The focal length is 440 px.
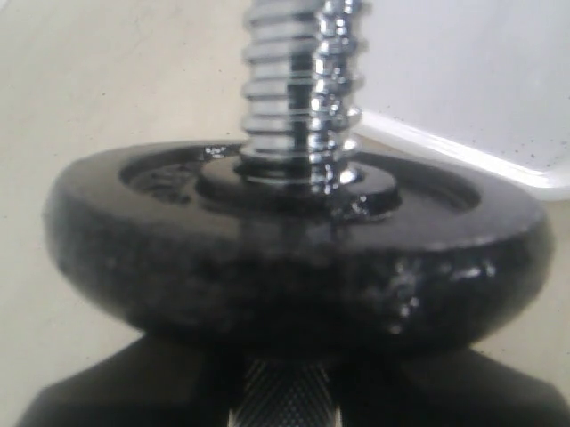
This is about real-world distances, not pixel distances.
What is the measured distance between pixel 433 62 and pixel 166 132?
18.6cm

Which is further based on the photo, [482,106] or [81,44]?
[81,44]

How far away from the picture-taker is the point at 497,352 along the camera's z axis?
0.672 feet

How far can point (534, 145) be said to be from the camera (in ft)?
0.784

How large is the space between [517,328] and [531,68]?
0.493 ft

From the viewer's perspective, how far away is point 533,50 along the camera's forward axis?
263 millimetres

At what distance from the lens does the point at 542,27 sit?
269 millimetres

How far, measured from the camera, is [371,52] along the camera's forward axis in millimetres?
295

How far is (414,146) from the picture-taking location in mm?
260

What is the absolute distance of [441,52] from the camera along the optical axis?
0.913ft

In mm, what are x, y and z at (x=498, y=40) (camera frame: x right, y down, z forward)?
(131, -94, 271)

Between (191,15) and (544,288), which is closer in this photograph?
(544,288)

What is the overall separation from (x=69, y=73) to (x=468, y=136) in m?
0.310

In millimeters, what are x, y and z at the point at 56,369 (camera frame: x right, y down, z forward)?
(-132, 103, 258)

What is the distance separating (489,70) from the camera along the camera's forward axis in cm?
26.4

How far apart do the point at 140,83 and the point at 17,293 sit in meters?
0.170

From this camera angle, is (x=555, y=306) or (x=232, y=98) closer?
(x=555, y=306)

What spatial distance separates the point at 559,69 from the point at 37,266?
0.343 meters

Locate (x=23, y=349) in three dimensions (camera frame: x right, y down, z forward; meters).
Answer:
(-0.158, 0.095, 0.269)

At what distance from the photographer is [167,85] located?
0.331m

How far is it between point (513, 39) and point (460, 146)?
3.13 inches
